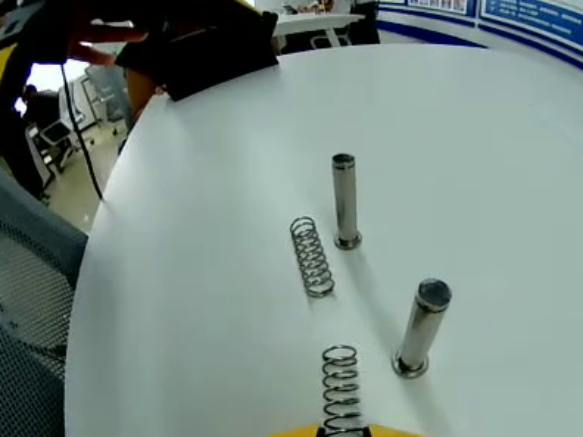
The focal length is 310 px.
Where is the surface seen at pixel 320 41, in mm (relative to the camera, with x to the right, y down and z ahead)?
(152, -1359, 2091)

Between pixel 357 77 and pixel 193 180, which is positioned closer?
pixel 193 180

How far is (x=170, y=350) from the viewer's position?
0.498 feet

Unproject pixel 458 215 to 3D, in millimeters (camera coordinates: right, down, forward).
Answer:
(114, -6, 192)

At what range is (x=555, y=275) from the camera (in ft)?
0.460

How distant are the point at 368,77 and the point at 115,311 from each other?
46.5 cm

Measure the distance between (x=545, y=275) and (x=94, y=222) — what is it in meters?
0.384

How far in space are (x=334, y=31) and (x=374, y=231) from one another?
2424 mm

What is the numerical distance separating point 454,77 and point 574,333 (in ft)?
1.597

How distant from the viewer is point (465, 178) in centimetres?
22.3

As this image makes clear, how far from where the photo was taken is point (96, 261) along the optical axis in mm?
228

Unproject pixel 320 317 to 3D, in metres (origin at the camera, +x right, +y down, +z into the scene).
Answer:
(0.014, 0.050, 0.152)

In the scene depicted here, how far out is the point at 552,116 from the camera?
33.4cm

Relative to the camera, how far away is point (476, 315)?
0.134m

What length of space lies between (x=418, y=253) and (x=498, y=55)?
0.914m

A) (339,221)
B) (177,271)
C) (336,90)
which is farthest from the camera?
(336,90)

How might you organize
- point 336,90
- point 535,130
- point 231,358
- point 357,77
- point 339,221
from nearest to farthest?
1. point 231,358
2. point 339,221
3. point 535,130
4. point 336,90
5. point 357,77

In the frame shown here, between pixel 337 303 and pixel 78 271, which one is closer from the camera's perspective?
pixel 337 303

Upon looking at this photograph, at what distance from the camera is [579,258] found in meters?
0.146

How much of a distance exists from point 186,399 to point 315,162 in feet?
0.678

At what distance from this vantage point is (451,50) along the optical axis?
672mm

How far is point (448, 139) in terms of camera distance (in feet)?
0.906

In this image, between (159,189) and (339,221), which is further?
(159,189)
